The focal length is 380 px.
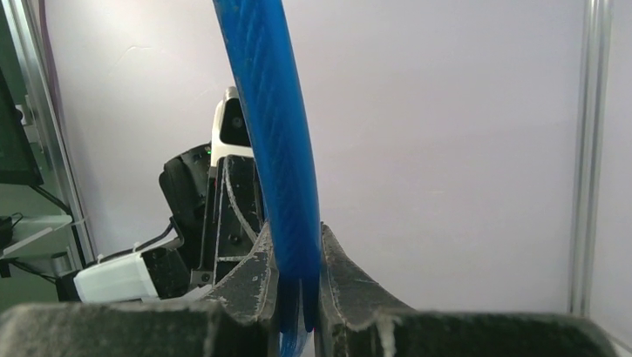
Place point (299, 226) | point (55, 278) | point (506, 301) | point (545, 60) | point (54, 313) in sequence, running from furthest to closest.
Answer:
point (506, 301)
point (545, 60)
point (55, 278)
point (299, 226)
point (54, 313)

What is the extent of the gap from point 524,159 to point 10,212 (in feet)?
3.359

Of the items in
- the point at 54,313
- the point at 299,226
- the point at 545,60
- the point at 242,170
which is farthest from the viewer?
the point at 545,60

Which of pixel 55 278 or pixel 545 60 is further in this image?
pixel 545 60

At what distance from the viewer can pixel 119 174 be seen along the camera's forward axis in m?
0.680

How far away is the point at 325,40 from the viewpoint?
27.13 inches

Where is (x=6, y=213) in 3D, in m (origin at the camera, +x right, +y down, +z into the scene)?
(-0.593, 0.068, 0.693)

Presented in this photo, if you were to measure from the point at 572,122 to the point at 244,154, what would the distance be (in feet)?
2.525

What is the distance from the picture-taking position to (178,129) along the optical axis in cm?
67.8

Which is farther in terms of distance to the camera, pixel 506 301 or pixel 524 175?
pixel 506 301

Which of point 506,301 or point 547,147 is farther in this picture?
point 506,301

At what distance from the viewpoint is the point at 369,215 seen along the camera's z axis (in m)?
0.769

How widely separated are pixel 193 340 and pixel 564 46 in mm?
916

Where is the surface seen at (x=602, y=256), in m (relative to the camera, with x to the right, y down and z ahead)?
(0.604, 0.165, 0.798)

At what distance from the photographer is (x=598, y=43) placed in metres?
0.741

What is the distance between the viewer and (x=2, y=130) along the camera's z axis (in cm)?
51.8

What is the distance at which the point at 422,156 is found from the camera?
75.9 centimetres

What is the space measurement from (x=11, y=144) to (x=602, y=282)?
1115 millimetres

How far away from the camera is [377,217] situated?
0.772m

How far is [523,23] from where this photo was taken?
731 mm

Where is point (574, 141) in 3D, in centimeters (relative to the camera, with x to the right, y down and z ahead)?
(54.0, -7.7, 79.6)

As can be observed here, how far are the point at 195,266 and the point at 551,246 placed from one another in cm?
80.1

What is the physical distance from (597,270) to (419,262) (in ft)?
1.264
